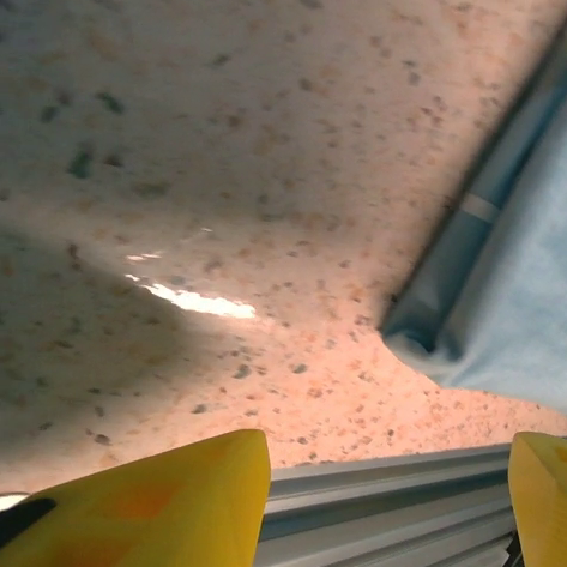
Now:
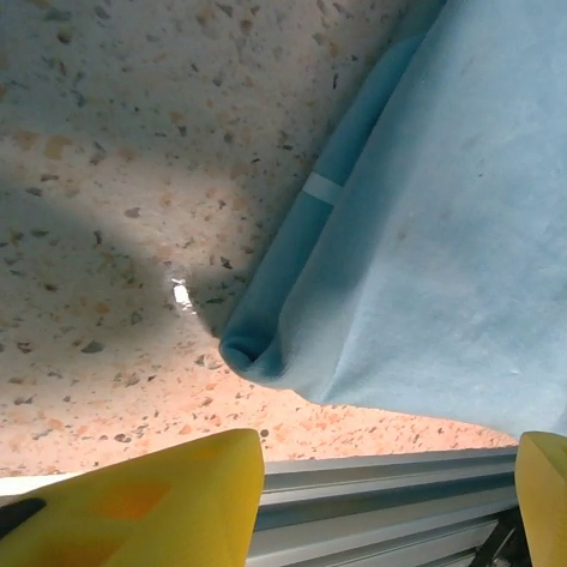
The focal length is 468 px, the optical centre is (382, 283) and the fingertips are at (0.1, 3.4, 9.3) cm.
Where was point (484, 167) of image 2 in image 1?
out of view
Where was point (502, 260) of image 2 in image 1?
out of view
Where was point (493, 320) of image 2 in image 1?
out of view
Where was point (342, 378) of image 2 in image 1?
[469, 364]
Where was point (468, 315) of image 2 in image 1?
[563, 311]
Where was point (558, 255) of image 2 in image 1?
out of view
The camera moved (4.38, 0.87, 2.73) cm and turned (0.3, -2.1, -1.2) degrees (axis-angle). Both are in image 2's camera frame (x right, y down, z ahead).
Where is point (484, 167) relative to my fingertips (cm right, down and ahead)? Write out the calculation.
In image 1: out of view, so can't triangulate
Estimated depth ≈ 12.6 cm
Right of the camera = (x − centre x) × depth ÷ focal length = (484 − 382) × 12.6 ÷ 468 = 2.7 cm
Down from the camera = (y − centre y) × depth ÷ focal length = (167 − 283) × 12.6 ÷ 468 = -3.1 cm
Offset = (right, down, depth) − fingertips = (2.7, -3.1, 12.6) − (0.1, 3.4, 9.3) = (2.6, -6.5, 3.3) cm
Between the fingers? no
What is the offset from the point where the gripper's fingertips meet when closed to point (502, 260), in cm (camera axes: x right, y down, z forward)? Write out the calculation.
In image 1: out of view, so can't triangulate
Estimated depth ≈ 14.6 cm
Right of the camera = (x − centre x) × depth ÷ focal length = (502 − 382) × 14.6 ÷ 468 = 3.7 cm
Down from the camera = (y − centre y) × depth ÷ focal length = (260 − 283) × 14.6 ÷ 468 = -0.7 cm
Offset = (right, down, depth) − fingertips = (3.7, -0.7, 14.6) − (0.1, 3.4, 9.3) = (3.6, -4.1, 5.3) cm
Between the fingers? no
